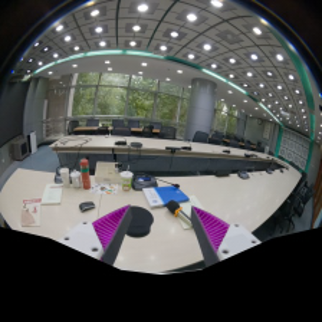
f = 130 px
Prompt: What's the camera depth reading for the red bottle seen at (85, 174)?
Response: 0.77 meters

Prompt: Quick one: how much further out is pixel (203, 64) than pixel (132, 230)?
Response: 2.29 meters

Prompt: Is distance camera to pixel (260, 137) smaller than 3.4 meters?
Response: No

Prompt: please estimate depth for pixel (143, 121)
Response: 5.60 meters

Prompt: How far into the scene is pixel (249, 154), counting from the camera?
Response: 3.05 meters

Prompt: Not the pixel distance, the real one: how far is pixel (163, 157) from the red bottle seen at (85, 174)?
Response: 1.82 meters

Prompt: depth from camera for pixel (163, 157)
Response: 2.49 meters

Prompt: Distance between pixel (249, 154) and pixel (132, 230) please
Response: 3.75 meters

